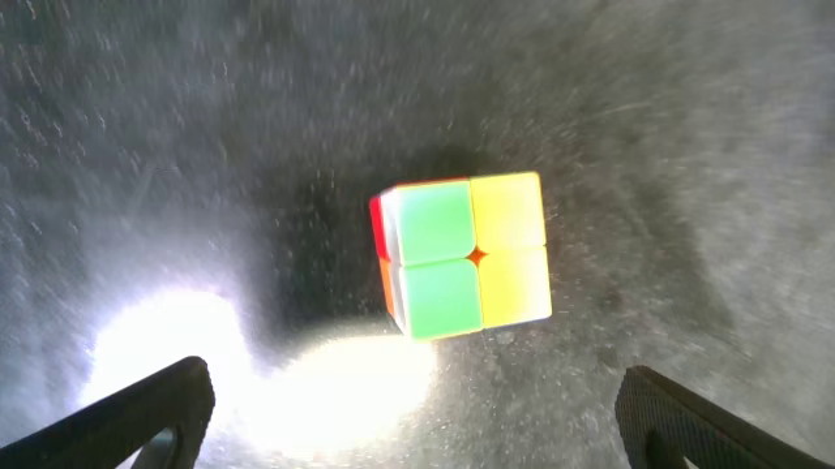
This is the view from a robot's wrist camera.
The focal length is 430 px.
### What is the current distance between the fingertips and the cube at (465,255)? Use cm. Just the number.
5.0

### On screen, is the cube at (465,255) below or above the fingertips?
above

